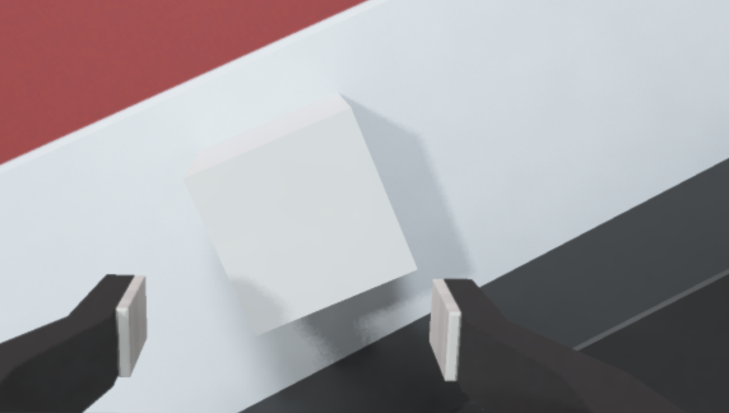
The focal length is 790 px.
What is the depth value of point [306, 258]? I need it in centimetres. -> 20.4 centimeters.
Depth estimate for the block at [298, 213], please. I need it in centimetres. -> 20.1 centimeters.
Depth of point [541, 27] from the viewer? I need it in centimetres. -> 24.4 centimeters.
